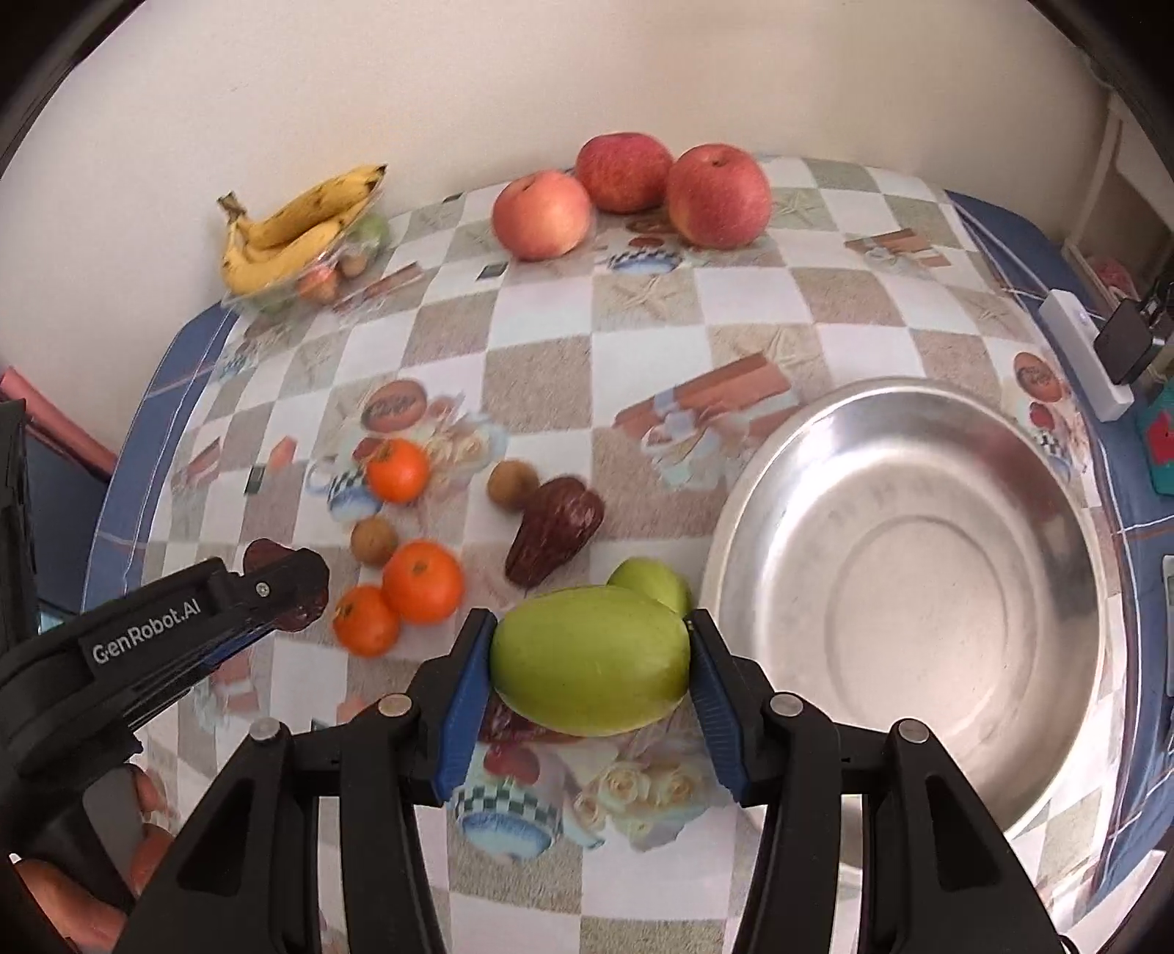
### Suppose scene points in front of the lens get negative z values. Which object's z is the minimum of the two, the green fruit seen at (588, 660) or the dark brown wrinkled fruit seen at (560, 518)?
The dark brown wrinkled fruit

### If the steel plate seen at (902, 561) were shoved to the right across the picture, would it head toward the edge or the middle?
The edge

